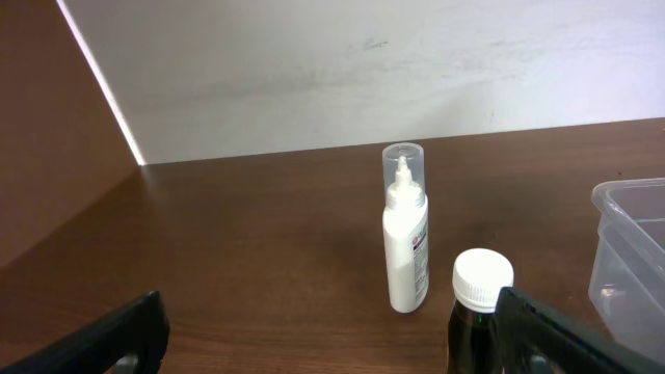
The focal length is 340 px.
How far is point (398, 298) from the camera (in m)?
0.286
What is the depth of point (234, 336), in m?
0.305
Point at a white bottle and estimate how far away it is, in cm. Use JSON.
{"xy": [405, 212], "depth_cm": 24.5}
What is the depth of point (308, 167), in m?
0.599
